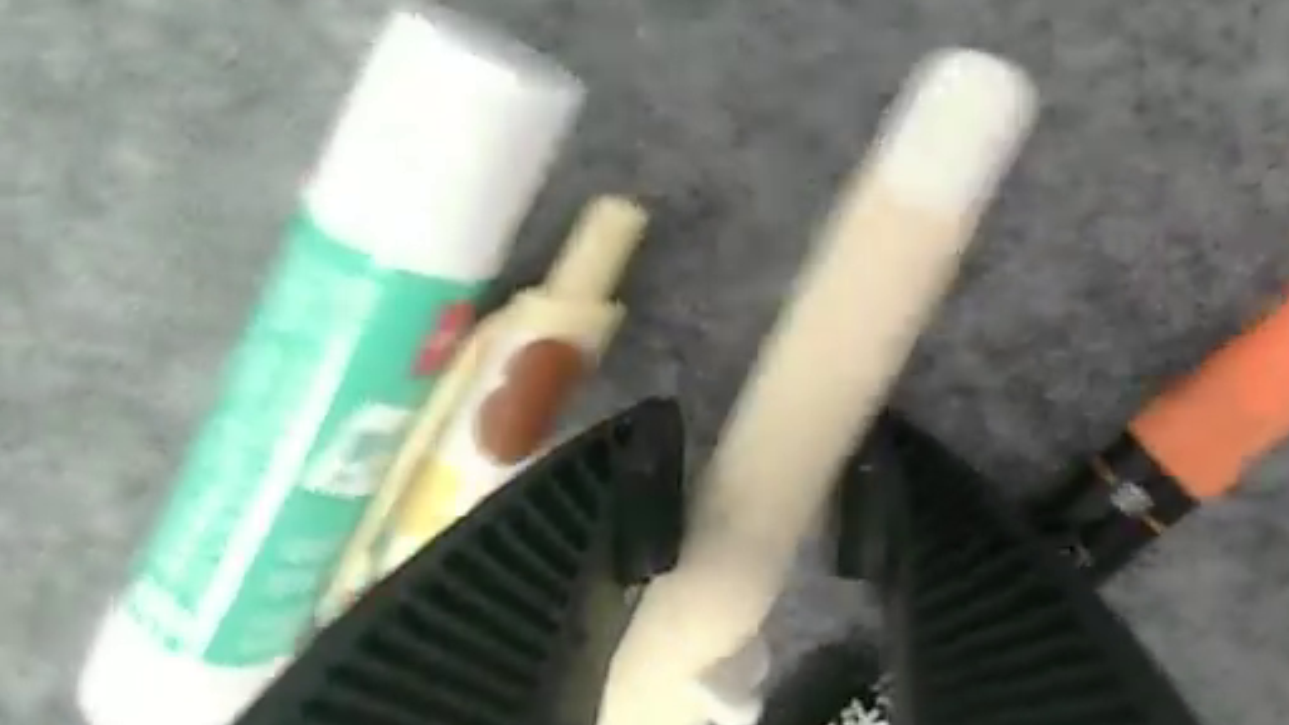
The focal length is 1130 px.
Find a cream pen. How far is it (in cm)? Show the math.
Location: (884, 232)
Opposite edges: (724, 427), (836, 479)
Size in the image = √((836 − 724)² + (479 − 427)²) = 123 px
True size ≈ 1.3 cm
Distance from the camera = focal length × true size / size in the image = 1130 × 1.3 / 123 = 11.9 cm
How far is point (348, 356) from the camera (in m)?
0.108
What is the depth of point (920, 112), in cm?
11.0
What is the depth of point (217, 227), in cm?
12.6
